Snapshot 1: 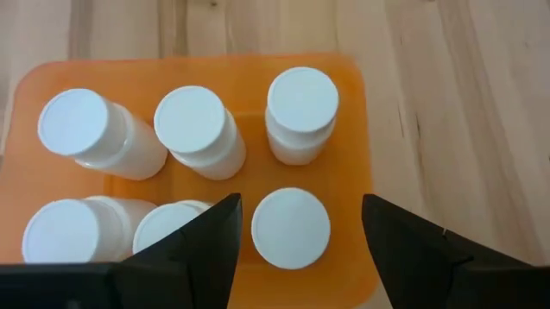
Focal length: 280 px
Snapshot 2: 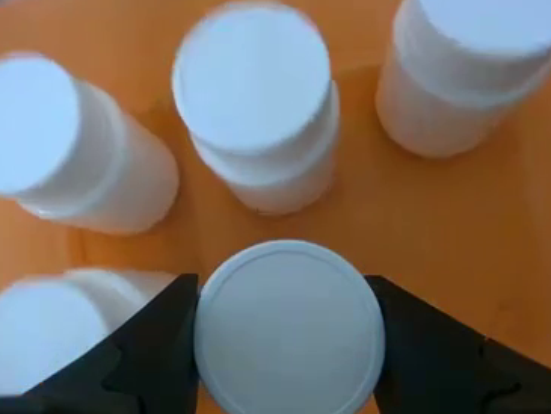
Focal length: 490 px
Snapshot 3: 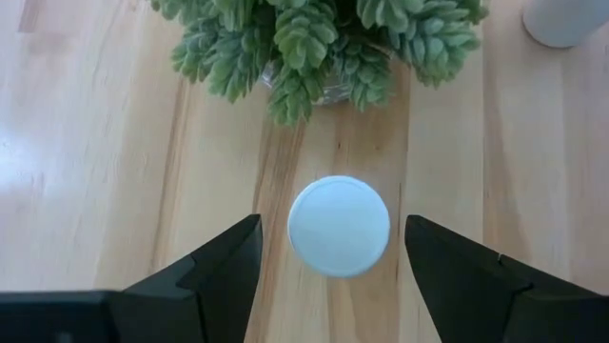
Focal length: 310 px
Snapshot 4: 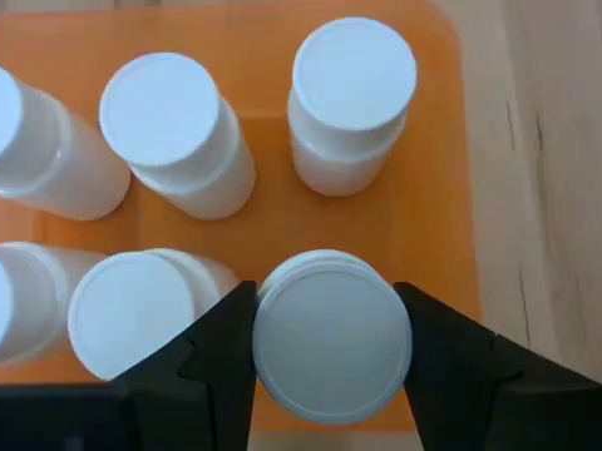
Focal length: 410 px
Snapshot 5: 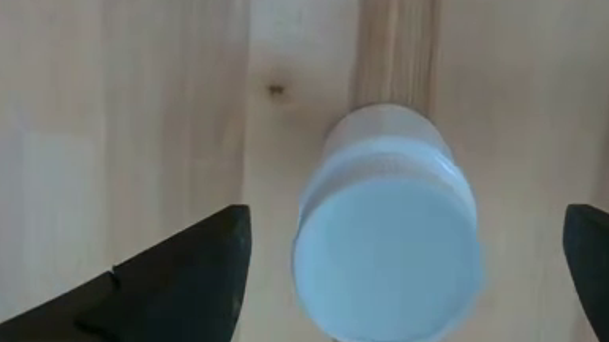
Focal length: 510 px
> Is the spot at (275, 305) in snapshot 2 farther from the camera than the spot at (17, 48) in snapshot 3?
no
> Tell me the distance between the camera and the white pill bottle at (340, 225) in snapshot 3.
~4.3 in
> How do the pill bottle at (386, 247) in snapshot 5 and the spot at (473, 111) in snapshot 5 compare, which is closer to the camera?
the pill bottle at (386, 247) in snapshot 5
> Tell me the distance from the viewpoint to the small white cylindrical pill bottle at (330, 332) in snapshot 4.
~3.8 in
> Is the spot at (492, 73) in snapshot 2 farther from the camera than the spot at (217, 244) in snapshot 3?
yes
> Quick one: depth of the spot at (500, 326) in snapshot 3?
~2.4 in
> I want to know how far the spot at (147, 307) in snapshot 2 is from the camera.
~3.3 in
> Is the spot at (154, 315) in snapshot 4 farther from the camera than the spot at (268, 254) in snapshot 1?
no
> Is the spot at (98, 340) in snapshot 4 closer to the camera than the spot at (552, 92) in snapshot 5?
yes
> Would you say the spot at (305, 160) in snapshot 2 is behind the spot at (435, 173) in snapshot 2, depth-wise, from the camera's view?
no
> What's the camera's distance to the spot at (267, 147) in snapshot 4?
~7.5 in
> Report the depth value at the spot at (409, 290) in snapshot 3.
~7.0 in
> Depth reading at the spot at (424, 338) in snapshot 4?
~3.3 in
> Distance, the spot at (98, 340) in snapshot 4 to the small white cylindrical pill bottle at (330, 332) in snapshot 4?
~2.5 in
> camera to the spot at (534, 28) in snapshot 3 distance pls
~7.5 in
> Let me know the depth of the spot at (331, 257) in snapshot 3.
~4.3 in
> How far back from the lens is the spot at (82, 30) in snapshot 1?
~9.5 in
